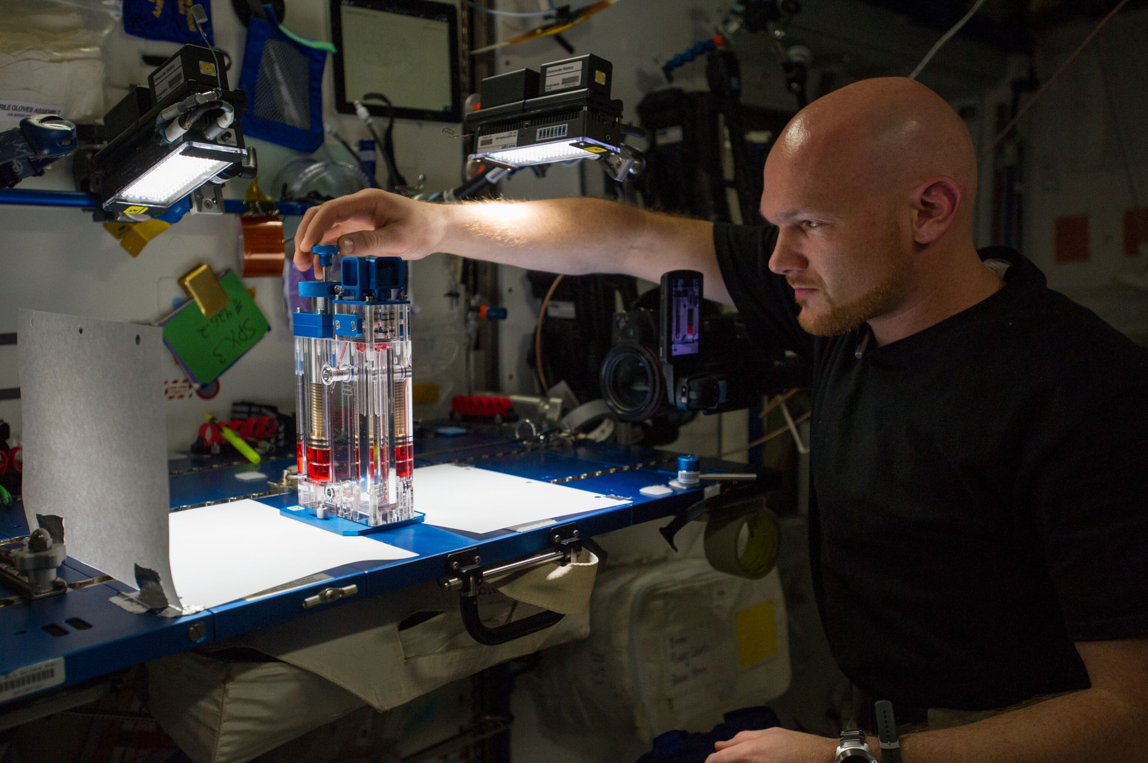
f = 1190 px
Operator: I need the width of the blue mesh pouch located at (282, 85). Use millimeters.
Robot: 101 mm.
Operator: What is the length of the blue base plate at its widest or tallest, whichever is longer in millimeters?
Robot: 133 mm.
Operator: Identify whichever of the white fabric stowage bag located at (667, 652) and the clear acrylic cylinder located at (357, 417) lies farther from the camera.
Robot: The white fabric stowage bag.
